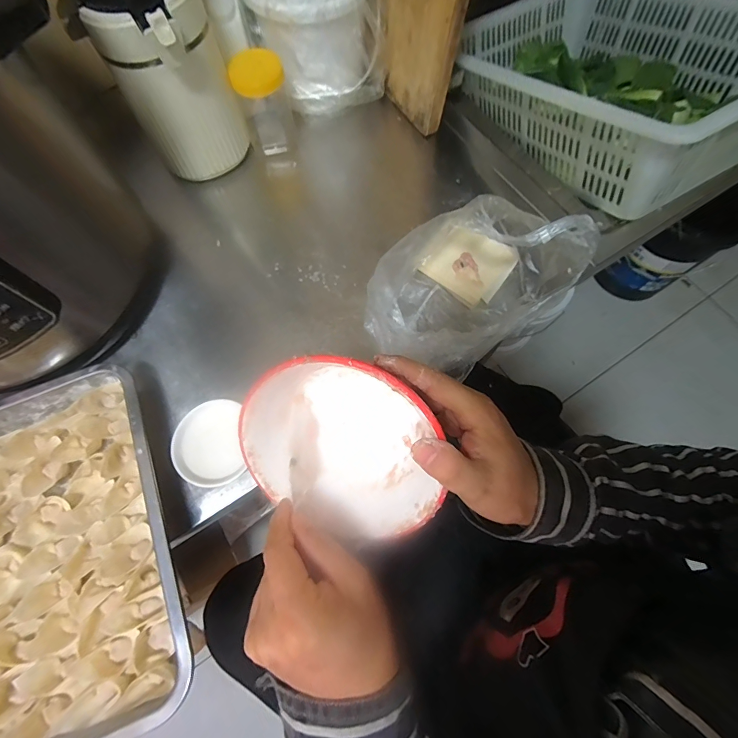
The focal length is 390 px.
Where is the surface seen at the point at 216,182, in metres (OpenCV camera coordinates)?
(-0.233, -0.284, 0.588)

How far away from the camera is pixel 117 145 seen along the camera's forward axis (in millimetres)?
535

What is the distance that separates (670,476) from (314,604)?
0.289 metres

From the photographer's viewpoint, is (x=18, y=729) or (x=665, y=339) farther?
(x=665, y=339)

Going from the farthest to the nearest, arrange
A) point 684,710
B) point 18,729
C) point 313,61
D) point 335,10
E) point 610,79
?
point 610,79 > point 313,61 > point 335,10 > point 18,729 > point 684,710

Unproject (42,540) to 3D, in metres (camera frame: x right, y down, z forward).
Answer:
(-0.331, 0.173, 0.386)

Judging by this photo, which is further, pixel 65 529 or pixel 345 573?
pixel 65 529

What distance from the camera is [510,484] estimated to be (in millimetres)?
260

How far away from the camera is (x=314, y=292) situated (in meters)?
0.501

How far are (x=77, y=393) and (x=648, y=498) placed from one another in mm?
556

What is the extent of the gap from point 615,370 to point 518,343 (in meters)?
0.417

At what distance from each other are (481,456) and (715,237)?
3.776 feet

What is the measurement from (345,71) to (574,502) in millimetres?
589

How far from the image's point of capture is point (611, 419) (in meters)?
1.152

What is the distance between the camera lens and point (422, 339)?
1.454 ft

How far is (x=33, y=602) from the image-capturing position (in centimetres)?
35.5

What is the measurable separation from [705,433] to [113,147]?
1.499 meters

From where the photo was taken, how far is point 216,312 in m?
0.496

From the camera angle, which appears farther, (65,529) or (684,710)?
(65,529)

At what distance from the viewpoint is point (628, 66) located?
0.679 meters

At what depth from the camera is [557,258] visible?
42.2cm

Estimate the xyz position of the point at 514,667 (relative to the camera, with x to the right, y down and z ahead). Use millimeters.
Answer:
(115, 235, 303)

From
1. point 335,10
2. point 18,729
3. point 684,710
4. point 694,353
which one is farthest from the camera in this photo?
point 694,353
